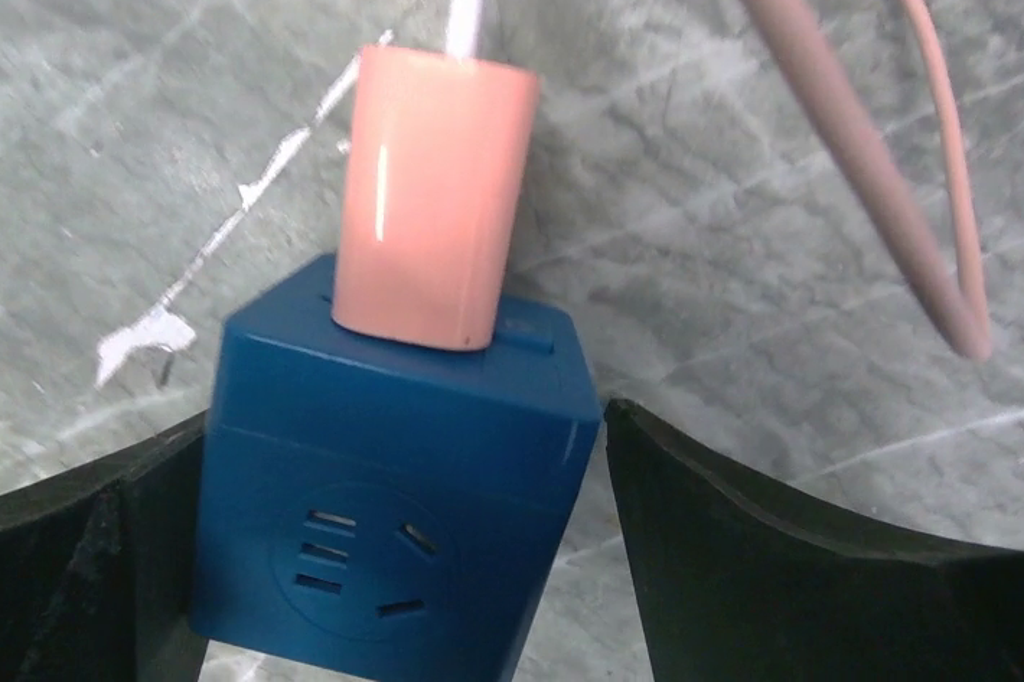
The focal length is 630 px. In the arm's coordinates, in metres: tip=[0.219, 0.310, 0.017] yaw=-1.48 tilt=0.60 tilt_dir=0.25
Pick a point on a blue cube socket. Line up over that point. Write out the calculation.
Blue cube socket: pixel (388, 495)
Spot straight below the gripper: (431, 411)
Gap right in the picture ≈ 0.002 m
Gap up in the picture ≈ 0.010 m (measured in the arm's xy plane; from this camera angle, the point appears below the landing spot)
Picture right, in the arm's axes = (cos(yaw), sin(yaw)) = (cos(-1.48), sin(-1.48)) = (0.091, -0.996)
Picture up, in the arm's axes = (-sin(yaw), cos(yaw)) = (0.996, 0.091)
Move = gap right × picture right + gap up × picture up = 0.002 × (0.091, -0.996) + 0.010 × (0.996, 0.091) = (0.010, -0.001) m
New position = tip + move = (0.219, 0.310) + (0.010, -0.001) = (0.229, 0.309) m
Distance to move = √(0.010² + (-0.001)²) = 0.010 m
Already lined up (within 0.02 m)? 0.010 < 0.02, so yes
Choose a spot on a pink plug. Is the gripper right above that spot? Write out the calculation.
Pink plug: pixel (436, 192)
Spot straight below the gripper: (431, 411)
Gap right in the picture ≈ 0.008 m
Gap up in the picture ≈ 0.054 m
Picture right, in the arm's axes = (cos(yaw), sin(yaw)) = (cos(-1.48), sin(-1.48)) = (0.091, -0.996)
Picture up, in the arm's axes = (-sin(yaw), cos(yaw)) = (0.996, 0.091)
Move = gap right × picture right + gap up × picture up = 0.008 × (0.091, -0.996) + 0.054 × (0.996, 0.091) = (0.055, -0.003) m
New position = tip + move = (0.219, 0.310) + (0.055, -0.003) = (0.274, 0.307) m
Distance to move = √(0.055² + (-0.003)²) = 0.055 m
Lined up (within 0.02 m)? 0.055 ≥ 0.02, so no
